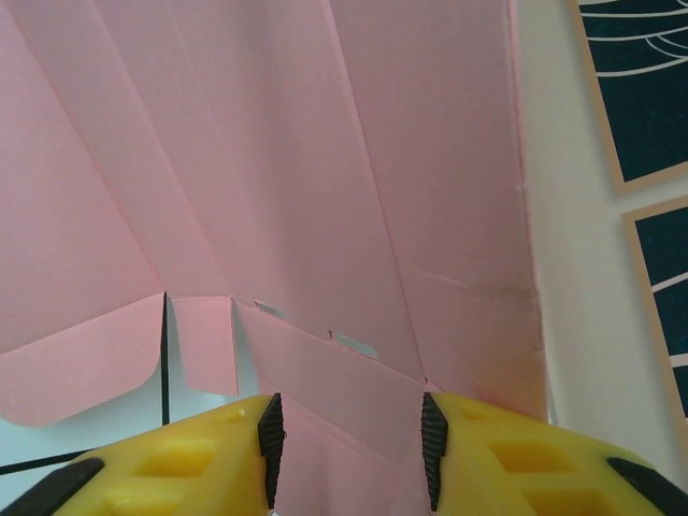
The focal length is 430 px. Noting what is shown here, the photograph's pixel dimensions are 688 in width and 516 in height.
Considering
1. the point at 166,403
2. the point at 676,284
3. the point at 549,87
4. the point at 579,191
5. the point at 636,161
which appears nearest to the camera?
the point at 166,403

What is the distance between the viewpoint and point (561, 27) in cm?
51.0

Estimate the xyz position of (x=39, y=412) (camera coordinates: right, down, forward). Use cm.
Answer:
(-12.0, 5.9, 16.5)

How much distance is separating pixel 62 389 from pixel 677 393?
1.644 feet

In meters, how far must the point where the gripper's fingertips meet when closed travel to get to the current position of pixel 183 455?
0.04

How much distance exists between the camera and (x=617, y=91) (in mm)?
458

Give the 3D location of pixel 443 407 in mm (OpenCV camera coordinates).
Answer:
(19, 28, 81)

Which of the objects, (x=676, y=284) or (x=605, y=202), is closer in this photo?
(x=676, y=284)

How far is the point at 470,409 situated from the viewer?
0.08 meters

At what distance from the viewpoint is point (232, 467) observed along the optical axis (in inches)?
2.52

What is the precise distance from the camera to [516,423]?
0.07m

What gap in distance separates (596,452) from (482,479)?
2.0 cm

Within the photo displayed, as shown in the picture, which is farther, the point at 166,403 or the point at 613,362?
the point at 613,362

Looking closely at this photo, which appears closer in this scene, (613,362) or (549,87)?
(613,362)

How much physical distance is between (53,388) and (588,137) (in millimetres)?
539

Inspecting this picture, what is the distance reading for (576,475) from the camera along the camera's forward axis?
0.199 feet

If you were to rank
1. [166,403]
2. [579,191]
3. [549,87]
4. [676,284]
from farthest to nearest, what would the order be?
[549,87] → [579,191] → [676,284] → [166,403]

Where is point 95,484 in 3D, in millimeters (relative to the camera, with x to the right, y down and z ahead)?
(-35, 31, 59)

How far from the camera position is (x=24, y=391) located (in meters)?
0.16

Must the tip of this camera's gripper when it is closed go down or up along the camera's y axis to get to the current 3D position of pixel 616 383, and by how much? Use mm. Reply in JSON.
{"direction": "down", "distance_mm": 94}

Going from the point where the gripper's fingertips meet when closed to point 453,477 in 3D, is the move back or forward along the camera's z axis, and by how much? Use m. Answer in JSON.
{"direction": "back", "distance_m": 0.019}

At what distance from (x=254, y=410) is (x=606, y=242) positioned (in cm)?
48.9

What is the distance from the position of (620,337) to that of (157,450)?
499 mm

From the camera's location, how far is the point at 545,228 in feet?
1.69

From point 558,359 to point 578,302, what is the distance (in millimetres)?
71

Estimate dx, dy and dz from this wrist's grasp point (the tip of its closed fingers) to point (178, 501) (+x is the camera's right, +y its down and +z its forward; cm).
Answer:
(-2.4, -0.3, -3.7)

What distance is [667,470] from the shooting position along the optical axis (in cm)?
41.0
